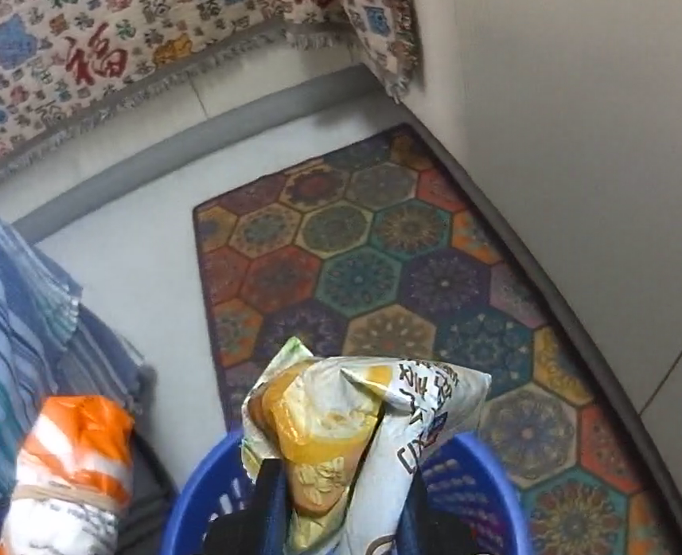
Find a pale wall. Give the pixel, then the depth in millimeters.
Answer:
[656,140], 275 millimeters

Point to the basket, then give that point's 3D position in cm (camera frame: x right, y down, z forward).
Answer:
[497,482], at (9.8, 12.4, 27.4)

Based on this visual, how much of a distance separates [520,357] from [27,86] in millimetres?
933

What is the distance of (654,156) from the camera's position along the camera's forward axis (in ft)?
0.93

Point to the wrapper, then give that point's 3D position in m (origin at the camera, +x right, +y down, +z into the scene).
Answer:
(364, 411), at (0.005, 0.030, 0.110)

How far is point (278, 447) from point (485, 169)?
55.6 centimetres

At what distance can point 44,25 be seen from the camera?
0.67 meters

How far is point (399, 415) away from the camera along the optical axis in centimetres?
10.9

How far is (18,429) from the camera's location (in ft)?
0.85

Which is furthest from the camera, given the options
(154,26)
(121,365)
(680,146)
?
(154,26)

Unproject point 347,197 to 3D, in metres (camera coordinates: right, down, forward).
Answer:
(0.011, -0.137, 0.843)

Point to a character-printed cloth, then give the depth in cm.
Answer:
[60,21], 67.7 cm

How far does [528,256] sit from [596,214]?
0.649 feet

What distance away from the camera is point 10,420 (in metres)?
0.25

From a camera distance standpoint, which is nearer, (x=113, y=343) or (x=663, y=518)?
(x=663, y=518)

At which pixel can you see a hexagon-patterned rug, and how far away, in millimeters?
[378, 267], 724 millimeters

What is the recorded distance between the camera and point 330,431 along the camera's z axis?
110 millimetres

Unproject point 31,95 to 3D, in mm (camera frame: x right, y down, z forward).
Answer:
(-569, -362, 749)

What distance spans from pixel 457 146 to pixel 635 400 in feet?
1.33

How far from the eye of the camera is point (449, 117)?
0.64m

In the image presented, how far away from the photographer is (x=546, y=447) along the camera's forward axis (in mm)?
489

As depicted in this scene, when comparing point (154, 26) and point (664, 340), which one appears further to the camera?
point (154, 26)
